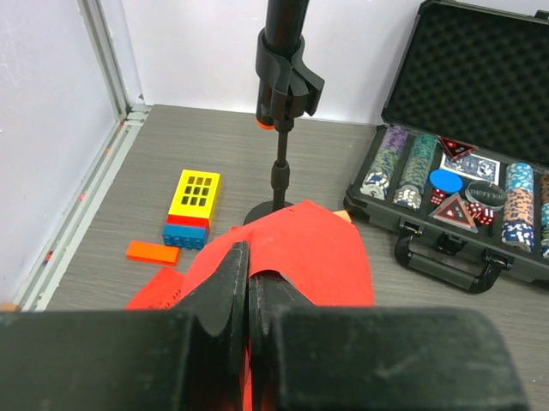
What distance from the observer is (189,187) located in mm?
601

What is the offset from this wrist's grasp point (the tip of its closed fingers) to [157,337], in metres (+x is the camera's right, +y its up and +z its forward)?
(0.001, 0.007, -0.117)

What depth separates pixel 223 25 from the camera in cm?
67.2

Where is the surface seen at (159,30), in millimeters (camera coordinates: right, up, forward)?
(-218, 332, 689)

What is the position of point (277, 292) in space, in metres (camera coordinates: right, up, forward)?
(0.001, -0.022, 0.092)

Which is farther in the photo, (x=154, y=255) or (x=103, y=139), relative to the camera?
(x=103, y=139)

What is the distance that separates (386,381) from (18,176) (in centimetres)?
63.8

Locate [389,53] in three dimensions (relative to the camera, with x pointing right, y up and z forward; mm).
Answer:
(208, 278, 688)

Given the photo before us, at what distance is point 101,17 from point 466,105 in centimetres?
66.7

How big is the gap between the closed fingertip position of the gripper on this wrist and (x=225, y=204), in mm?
482

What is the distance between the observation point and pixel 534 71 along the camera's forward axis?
1.956 ft

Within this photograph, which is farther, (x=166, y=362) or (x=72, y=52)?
(x=72, y=52)

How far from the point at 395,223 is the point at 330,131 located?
0.892 feet

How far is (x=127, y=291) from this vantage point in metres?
0.514

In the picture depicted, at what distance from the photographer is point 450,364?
3.2 cm

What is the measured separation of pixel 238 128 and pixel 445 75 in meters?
0.385

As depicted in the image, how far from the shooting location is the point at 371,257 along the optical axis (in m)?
0.575

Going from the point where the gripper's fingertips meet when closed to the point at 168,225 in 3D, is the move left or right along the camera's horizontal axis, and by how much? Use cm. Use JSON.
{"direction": "left", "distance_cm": 14.9}

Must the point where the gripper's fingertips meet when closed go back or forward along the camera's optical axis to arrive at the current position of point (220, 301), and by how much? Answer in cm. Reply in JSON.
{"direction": "back", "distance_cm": 6.4}

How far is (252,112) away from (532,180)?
1.694 feet

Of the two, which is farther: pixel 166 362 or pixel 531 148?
pixel 531 148

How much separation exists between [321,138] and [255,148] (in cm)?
13.6

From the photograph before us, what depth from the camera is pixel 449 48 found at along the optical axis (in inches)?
24.53

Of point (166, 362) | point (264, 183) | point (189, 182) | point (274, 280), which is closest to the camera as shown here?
point (166, 362)

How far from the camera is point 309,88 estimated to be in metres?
0.358

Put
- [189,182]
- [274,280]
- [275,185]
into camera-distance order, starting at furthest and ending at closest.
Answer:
[189,182] → [275,185] → [274,280]

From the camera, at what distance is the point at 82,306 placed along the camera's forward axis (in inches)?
19.56
